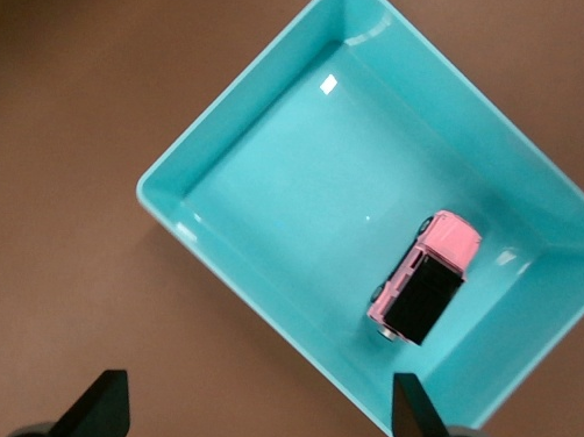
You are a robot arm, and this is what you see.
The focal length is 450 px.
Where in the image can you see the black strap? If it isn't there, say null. null
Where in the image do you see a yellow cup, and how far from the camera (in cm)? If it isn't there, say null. null
